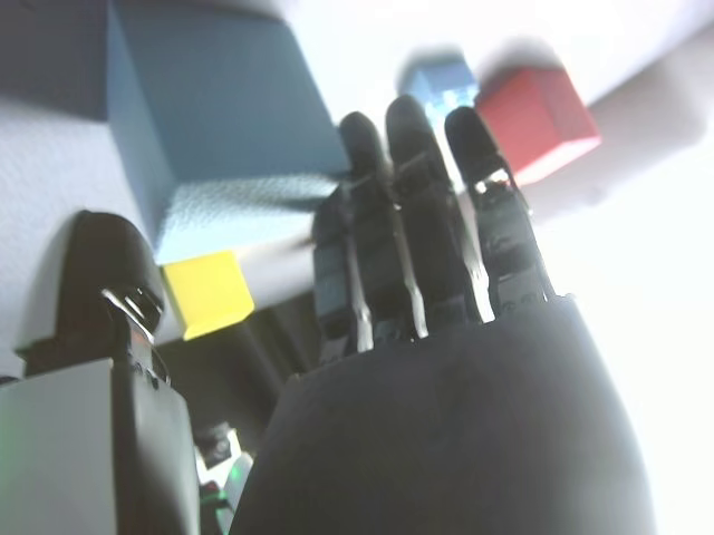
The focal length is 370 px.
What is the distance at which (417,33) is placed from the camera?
0.565ft

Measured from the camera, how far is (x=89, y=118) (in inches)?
5.52

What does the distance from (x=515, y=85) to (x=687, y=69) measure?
1.115ft

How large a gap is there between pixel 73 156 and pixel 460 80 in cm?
19.1

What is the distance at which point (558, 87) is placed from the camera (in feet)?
0.866

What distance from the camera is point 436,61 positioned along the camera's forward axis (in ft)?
0.656

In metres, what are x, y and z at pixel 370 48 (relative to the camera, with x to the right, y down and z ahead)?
(-0.005, -0.108, 0.167)

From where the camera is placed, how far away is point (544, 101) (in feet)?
0.810

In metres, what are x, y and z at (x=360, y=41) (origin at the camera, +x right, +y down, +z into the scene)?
(-0.009, -0.106, 0.160)

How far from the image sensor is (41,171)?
0.507 ft

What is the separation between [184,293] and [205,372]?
63.0 cm

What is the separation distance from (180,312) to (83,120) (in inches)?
8.04

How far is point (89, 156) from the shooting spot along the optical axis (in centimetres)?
16.0

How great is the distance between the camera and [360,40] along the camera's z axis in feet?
0.525

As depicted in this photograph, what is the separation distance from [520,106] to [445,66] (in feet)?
0.276

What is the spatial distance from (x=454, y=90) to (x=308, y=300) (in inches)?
34.92

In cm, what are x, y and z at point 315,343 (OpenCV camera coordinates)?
(-18.3, 16.3, 100.7)

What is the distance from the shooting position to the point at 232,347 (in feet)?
2.975

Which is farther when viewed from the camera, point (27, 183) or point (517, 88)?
point (517, 88)
